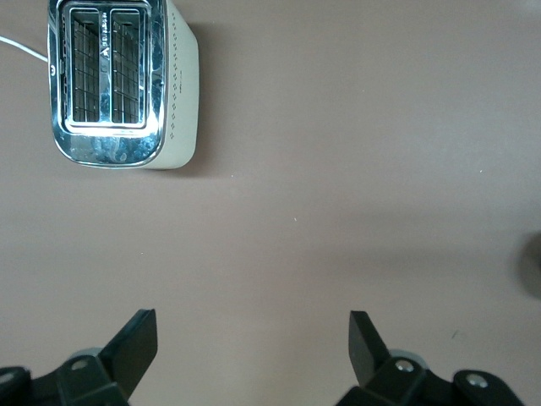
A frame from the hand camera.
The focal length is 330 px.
Tell me the distance from the camera to the spot at [445, 339]. 24.1 inches.
The cream toaster at [118, 80] closer than 32 inches to the lens? Yes or no? Yes
What distance is there between the spot at [18, 115] and the spot at [164, 390]? It comes to 23.2 inches.
Estimate the camera's range to the spot at [470, 363]. Approximately 24.2 inches.
Quick one: depth of the spot at [18, 115]? Approximately 23.6 inches.
From where the camera is, is the spot at [164, 390] the more distant one compared to the spot at [152, 336]? Yes or no? Yes
Give me the range from the camera to the spot at [46, 270]. It's roughly 24.6 inches from the lens.
Give me the range from the camera to the spot at [376, 197]. About 23.3 inches.
